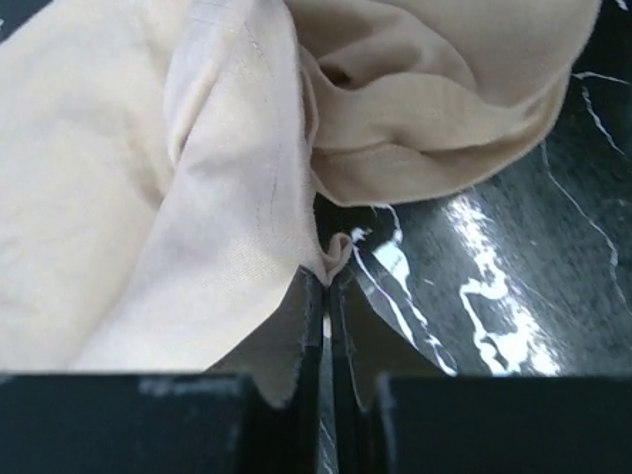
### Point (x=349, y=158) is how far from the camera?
21.3 cm.

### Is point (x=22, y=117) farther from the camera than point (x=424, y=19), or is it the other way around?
Point (x=22, y=117).

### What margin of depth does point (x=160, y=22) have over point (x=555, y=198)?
6.2 cm.

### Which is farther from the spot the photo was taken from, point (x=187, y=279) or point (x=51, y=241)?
Point (x=51, y=241).

